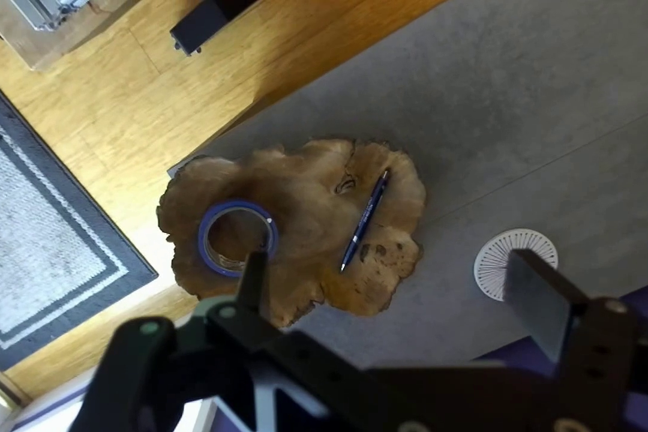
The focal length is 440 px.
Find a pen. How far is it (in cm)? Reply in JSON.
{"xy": [380, 186], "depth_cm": 50.2}
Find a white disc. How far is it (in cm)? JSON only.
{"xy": [515, 239], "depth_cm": 55.5}
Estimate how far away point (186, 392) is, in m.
0.114
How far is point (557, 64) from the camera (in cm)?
48.3
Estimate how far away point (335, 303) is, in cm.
55.0
